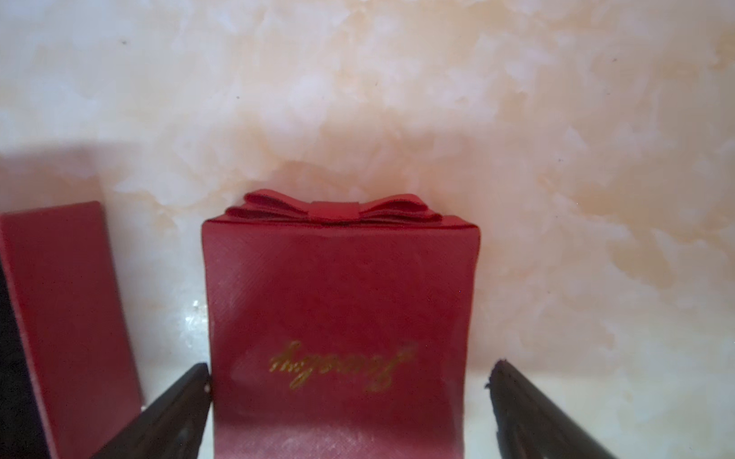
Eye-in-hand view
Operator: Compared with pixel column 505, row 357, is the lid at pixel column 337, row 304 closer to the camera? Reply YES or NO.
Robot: YES
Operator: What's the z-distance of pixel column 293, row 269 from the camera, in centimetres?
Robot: 8.9 centimetres
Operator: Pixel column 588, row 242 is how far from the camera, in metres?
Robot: 0.119 metres
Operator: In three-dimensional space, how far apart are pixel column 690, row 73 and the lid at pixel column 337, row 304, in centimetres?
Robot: 14.4 centimetres
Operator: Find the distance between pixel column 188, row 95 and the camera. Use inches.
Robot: 3.9 inches
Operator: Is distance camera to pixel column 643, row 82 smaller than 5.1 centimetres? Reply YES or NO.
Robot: NO
